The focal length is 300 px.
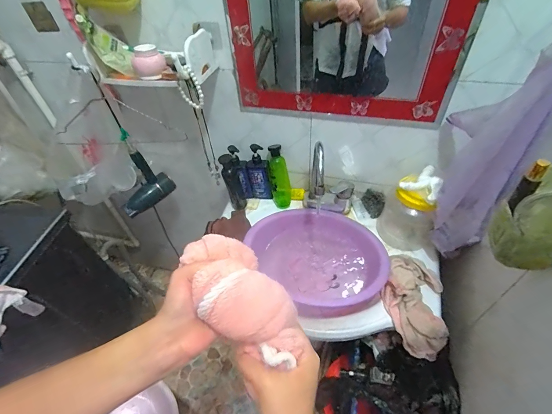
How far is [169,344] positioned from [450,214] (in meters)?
0.62

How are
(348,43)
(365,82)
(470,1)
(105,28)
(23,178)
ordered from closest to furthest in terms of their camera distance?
1. (470,1)
2. (105,28)
3. (23,178)
4. (348,43)
5. (365,82)

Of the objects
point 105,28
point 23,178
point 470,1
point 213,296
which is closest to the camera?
point 213,296

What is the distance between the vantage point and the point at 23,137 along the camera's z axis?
0.98m

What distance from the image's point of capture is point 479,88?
2.045ft

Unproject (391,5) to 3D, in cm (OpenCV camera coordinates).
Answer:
(48.6, -85.2, 127.9)

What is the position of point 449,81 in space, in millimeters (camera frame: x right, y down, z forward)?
(358, -260, 628)

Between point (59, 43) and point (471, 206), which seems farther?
point (59, 43)

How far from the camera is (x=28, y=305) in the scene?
0.75 metres

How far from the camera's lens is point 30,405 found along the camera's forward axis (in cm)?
26.4

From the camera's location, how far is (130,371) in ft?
0.88

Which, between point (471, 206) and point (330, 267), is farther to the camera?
point (330, 267)

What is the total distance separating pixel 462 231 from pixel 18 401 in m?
0.77

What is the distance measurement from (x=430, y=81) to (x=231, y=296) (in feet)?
2.05

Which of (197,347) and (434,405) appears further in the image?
(434,405)

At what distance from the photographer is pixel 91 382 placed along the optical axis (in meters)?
0.27

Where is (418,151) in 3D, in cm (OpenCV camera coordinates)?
(35.3, -13.7, 74.9)

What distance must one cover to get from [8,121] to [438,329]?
1365 mm

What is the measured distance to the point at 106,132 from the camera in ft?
2.64

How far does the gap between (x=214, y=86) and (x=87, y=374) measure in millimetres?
703

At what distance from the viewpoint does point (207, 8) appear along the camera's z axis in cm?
73.4

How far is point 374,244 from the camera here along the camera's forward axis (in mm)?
784

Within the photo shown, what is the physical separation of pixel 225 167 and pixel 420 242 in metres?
0.56
